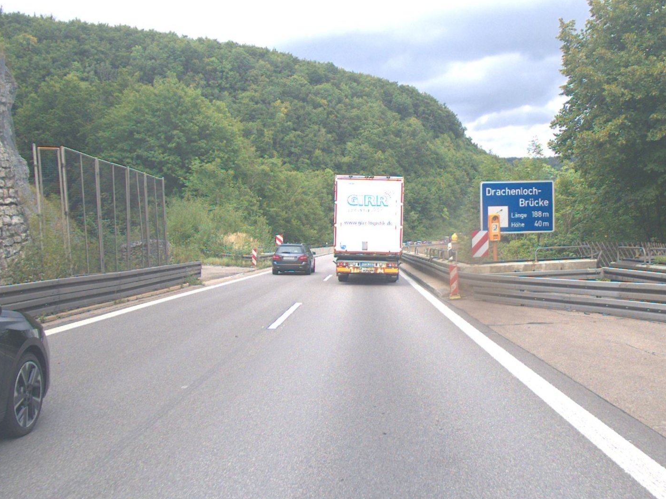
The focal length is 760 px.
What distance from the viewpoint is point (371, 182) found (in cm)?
2754

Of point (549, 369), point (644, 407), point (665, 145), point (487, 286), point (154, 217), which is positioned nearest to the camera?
point (644, 407)

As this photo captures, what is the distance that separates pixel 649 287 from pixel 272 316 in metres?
7.59

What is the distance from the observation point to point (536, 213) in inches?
1195

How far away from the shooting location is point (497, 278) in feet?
65.5

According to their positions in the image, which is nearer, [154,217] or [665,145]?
[665,145]

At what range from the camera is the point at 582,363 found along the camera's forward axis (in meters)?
9.79

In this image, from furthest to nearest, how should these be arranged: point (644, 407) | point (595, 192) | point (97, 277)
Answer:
1. point (595, 192)
2. point (97, 277)
3. point (644, 407)

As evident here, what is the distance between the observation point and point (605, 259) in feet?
80.0

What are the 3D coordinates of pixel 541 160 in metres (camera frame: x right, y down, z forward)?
(11.25, -4.57, 40.42)

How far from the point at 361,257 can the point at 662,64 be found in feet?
48.6

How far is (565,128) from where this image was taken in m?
24.1

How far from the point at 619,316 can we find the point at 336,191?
46.7ft

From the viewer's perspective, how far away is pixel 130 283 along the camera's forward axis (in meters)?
20.8

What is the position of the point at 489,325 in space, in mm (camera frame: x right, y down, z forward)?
(2998, 1405, 14499)

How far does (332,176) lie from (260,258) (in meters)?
20.7

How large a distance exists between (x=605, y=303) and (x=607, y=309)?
0.25m

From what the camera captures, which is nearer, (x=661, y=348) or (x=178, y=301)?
(x=661, y=348)

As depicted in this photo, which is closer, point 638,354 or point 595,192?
point 638,354

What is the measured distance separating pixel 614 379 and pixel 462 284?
14593 millimetres

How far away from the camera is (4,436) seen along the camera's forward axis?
6135 millimetres

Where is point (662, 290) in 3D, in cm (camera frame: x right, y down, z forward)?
(629, 75, 1421)

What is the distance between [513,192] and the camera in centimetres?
3027
